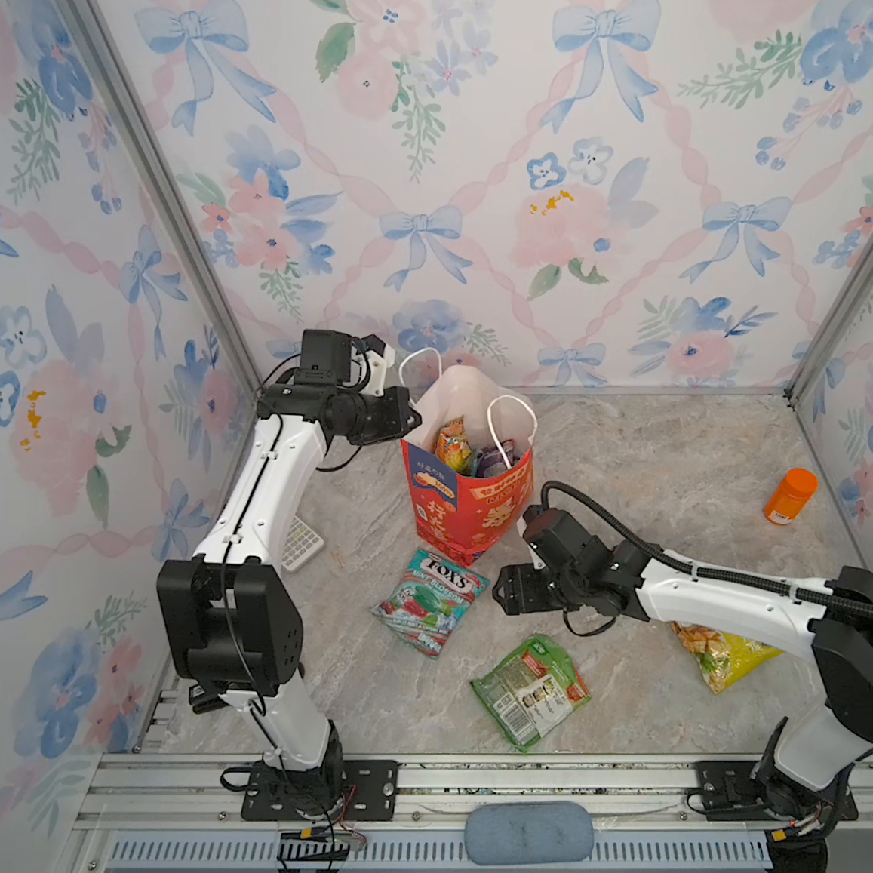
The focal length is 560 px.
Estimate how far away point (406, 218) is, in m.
0.975
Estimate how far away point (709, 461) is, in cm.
111.8
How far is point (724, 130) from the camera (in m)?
0.865
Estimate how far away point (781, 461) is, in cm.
111.8
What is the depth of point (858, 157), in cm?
88.8
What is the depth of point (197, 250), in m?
0.978
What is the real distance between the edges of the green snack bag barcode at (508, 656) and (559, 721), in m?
0.116
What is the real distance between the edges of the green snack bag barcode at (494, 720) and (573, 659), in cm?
14.6
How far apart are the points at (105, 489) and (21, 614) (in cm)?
19.4
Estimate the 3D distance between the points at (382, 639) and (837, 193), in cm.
103.9
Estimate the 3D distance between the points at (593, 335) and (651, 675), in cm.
65.7
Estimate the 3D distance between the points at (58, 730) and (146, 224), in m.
0.729
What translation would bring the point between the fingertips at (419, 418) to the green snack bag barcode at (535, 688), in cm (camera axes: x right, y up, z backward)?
17.5, -39.9, 2.9
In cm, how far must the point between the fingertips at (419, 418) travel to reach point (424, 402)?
2.7
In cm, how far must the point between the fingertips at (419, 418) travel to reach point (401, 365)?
9.6
